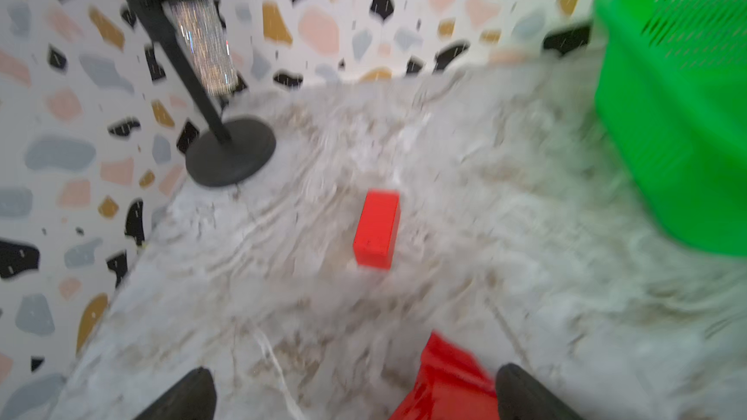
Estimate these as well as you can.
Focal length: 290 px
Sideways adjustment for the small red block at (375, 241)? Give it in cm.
Maybe 1.5 cm to the right.
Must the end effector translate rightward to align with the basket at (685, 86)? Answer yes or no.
Yes.
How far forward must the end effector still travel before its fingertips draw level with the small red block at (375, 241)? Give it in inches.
4.9 in ahead.
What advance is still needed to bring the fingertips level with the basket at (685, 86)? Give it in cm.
13.7 cm or so.
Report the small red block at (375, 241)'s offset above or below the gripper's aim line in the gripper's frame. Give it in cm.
Move 2.5 cm down.
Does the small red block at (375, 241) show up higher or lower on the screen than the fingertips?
In the frame, the small red block at (375, 241) appears higher than the fingertips.
